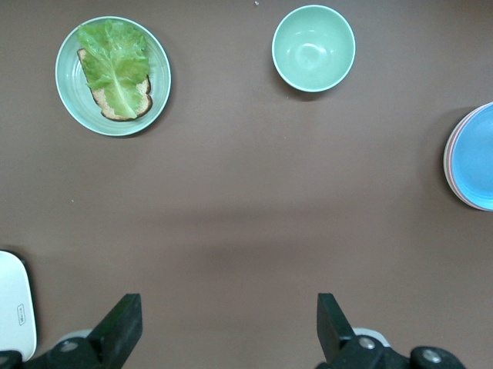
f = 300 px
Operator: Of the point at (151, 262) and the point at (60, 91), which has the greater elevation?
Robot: the point at (60, 91)
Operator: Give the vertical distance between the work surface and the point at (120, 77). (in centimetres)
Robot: 3.4 cm
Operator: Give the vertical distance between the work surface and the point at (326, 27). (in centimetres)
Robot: 3.1 cm
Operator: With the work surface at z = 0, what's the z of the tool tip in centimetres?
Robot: 40.0 cm
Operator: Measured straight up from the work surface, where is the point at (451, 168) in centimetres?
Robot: 3.0 cm
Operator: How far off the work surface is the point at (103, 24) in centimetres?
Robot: 2.1 cm
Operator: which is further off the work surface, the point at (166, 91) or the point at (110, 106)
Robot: the point at (110, 106)
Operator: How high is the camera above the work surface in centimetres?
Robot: 55.5 cm
